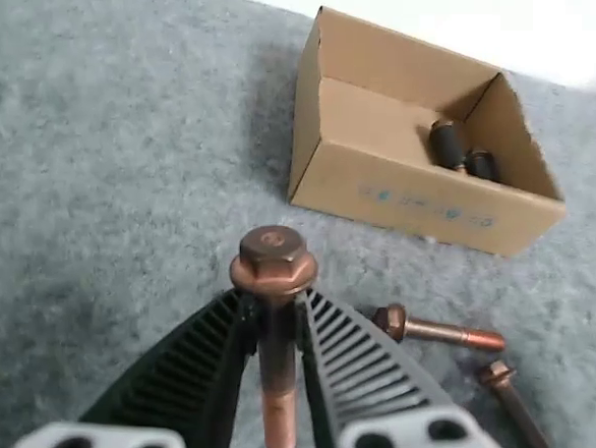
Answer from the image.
quick q: the copper bolt @ (274, 266) under 23 centimetres from the cam? (Y/N)
Y.

Which would the camera see as farther away: point (218, 247) or point (257, 327)?
Point (218, 247).

Please tell me the depth of point (594, 74) as seen from the camera.
50.0 centimetres.

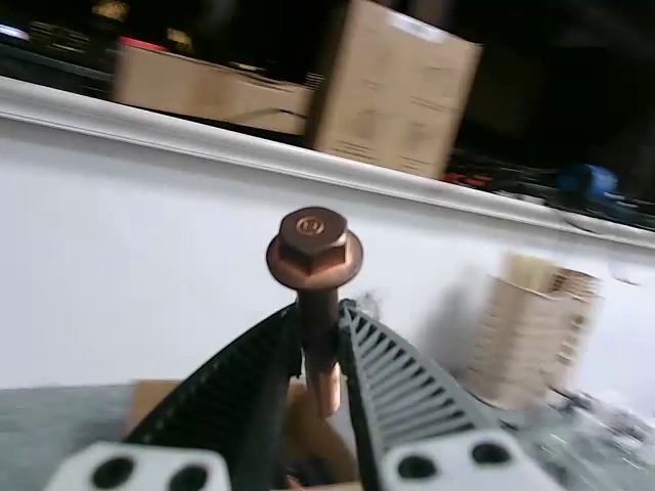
quick q: the copper bolt @ (315, 268) under 5.5 centimetres from the cam? (Y/N)
N.

Which would the camera see as farther away: point (533, 414) or point (116, 155)?
Point (533, 414).

Please tell me the depth of point (178, 152) as seen from the camera.
44.1 centimetres.

